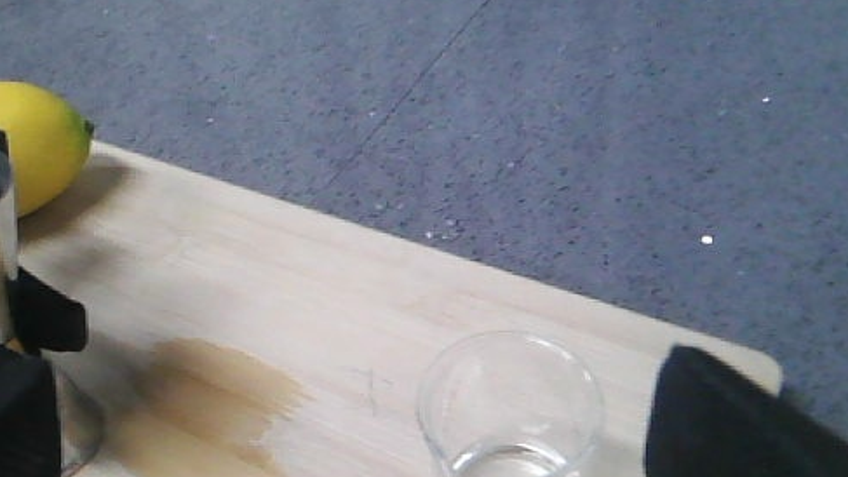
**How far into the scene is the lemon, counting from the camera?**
The depth is 38.3 centimetres.

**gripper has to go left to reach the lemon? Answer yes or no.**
Yes

